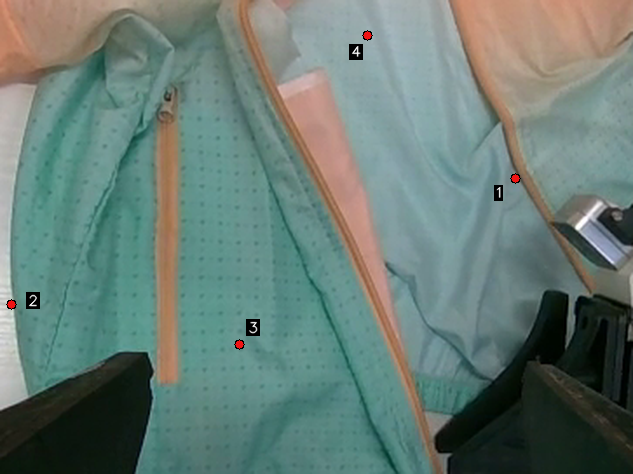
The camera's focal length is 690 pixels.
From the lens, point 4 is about 17 inches away.
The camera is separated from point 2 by 13 inches.
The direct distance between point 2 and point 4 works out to 10 inches.
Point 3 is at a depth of 14 inches.
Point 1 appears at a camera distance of 18 inches.
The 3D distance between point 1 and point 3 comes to 9 inches.
